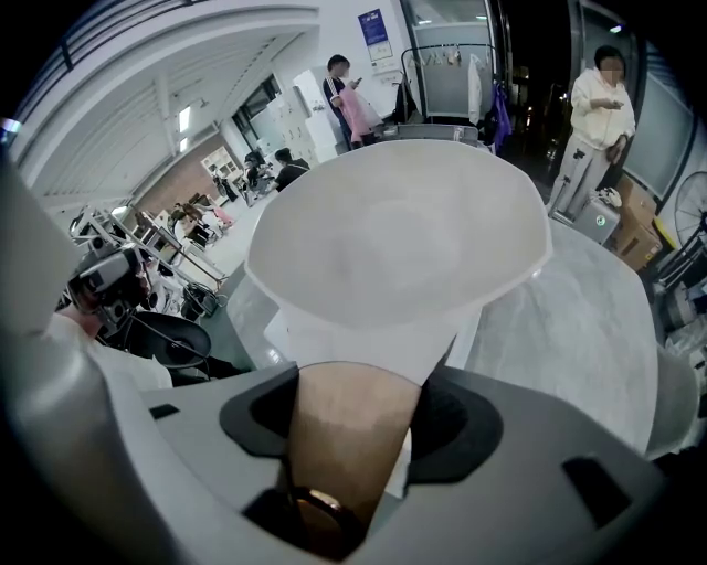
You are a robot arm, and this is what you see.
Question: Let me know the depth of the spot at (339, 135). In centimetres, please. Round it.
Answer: Estimated at 197 cm.

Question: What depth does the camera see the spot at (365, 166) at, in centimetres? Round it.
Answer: I'd estimate 19 cm.

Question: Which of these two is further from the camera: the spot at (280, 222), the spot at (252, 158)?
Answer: The spot at (252, 158) is further away.

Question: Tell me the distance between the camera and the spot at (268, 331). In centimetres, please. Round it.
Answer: It's 24 cm away.

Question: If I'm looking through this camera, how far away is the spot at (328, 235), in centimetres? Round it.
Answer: 18 cm from the camera.

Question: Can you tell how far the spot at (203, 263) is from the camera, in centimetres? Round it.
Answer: Estimated at 221 cm.

